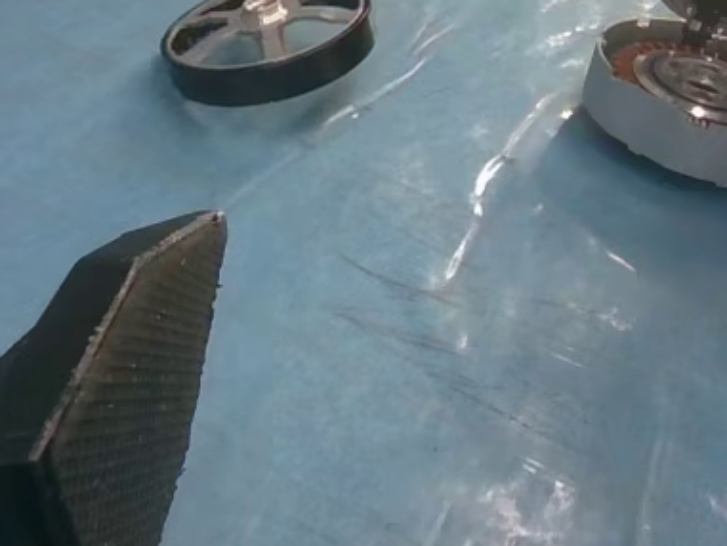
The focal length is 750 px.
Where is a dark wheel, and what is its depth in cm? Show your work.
Location: (270, 41)
Endpoints: (169, 70), (369, 11)
Size in pixels = sqrt((369 - 169)^2 + (70 - 11)^2) = 209 px
Actual size ≈ 7.9 cm
Distance = focal length * actual size / size in pixels = 750 * 7.9 / 209 = 28.3 cm
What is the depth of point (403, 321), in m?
0.22
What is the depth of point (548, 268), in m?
0.24
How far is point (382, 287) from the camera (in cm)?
22.7
